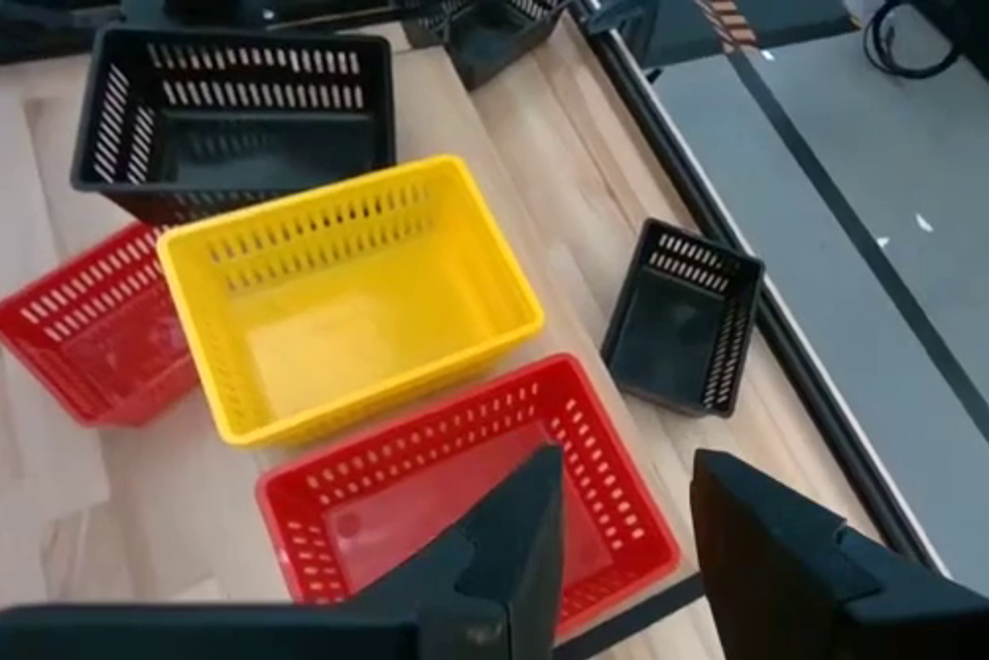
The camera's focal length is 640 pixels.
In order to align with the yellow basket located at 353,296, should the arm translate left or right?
left
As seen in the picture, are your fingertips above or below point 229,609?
above
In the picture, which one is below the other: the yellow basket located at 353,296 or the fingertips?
the fingertips
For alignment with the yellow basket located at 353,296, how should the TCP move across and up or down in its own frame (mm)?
134 left, 37 down
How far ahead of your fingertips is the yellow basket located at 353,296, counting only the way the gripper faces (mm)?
251
